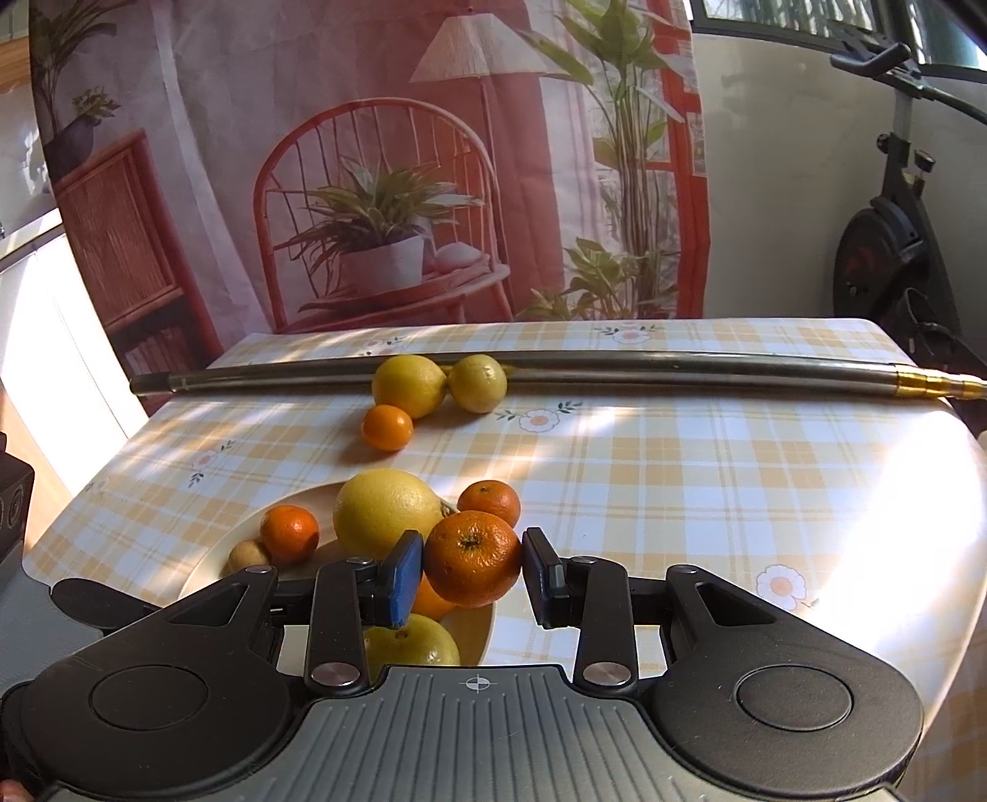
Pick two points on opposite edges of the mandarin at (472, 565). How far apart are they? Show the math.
Physical span ≈ 3.0 cm
Opposite edges: (472, 511), (472, 608)
Apparent span = 608 − 511 = 97 px
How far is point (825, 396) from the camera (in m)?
0.306
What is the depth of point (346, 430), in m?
0.398
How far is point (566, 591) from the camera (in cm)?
10.0
